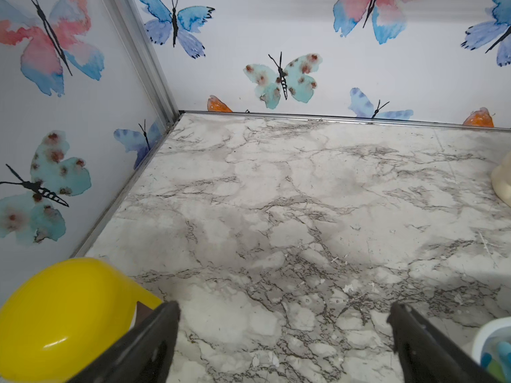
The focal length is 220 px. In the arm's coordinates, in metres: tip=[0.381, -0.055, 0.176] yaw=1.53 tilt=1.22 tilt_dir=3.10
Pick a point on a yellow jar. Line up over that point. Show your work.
Yellow jar: at (60, 312)
Spot straight below the gripper: (284, 366)
Gap right in the picture: about -0.144 m
Gap up in the picture: about 0.015 m
Picture right, in the arm's axes = (cos(yaw), sin(yaw)) = (cos(1.53), sin(1.53)) = (0.041, 0.999)
Picture up, in the arm's axes = (-sin(yaw), cos(yaw)) = (-0.999, 0.041)
Move = gap right * picture right + gap up * picture up = -0.144 * (0.041, 0.999) + 0.015 * (-0.999, 0.041) = (-0.021, -0.143) m
New position = tip + move = (0.381, -0.055) + (-0.021, -0.143) = (0.360, -0.198) m
Length of the move = sqrt((-0.021)^2 + (-0.143)^2) = 0.145 m
Lined up to begin with (within 0.02 m)? 0.145 >= 0.02, so no
